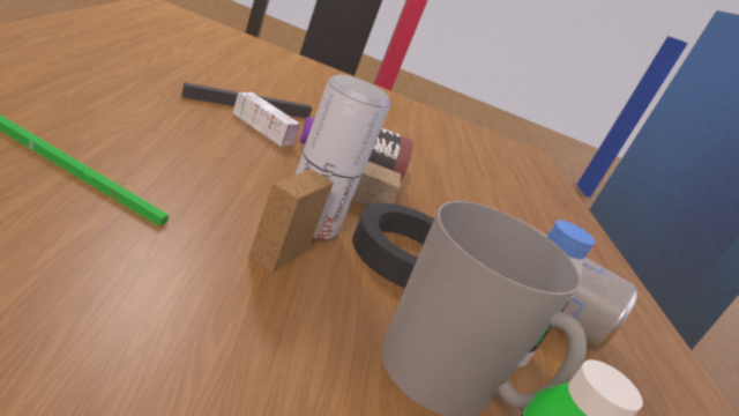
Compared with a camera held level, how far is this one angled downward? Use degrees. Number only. 25
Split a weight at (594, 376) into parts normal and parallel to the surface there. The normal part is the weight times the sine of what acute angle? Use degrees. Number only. 90
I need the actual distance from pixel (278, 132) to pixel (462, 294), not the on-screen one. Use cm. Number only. 36.6
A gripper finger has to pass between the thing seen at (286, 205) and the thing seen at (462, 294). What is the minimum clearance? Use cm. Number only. 9.1
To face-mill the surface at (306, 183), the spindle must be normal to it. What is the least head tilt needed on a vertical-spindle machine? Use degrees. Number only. 0
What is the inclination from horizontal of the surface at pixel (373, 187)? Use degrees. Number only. 90
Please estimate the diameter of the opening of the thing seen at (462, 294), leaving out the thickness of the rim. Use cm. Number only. 9.3
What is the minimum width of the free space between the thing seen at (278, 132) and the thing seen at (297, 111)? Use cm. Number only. 1.6
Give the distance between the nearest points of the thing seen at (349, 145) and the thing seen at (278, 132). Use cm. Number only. 13.4
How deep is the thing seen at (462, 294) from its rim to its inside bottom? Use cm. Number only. 10.3
